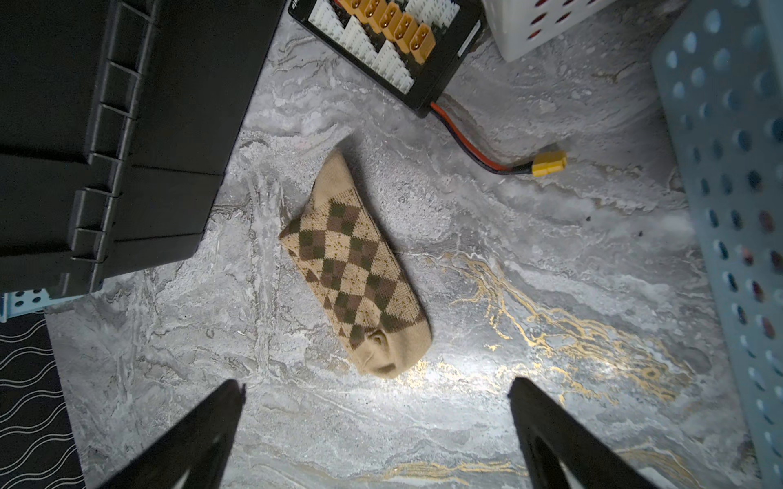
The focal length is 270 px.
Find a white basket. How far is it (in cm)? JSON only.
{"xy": [526, 23], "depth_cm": 13.7}
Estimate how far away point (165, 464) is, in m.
0.063
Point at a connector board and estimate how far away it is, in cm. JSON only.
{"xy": [406, 39], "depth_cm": 18.5}
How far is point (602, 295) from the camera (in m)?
0.172
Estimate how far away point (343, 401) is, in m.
0.256
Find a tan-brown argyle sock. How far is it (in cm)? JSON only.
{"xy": [332, 241], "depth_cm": 23.4}
